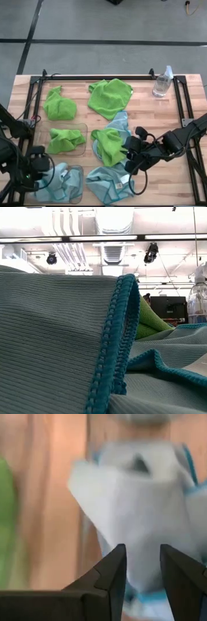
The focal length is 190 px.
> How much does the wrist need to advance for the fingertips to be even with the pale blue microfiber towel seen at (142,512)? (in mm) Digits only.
29
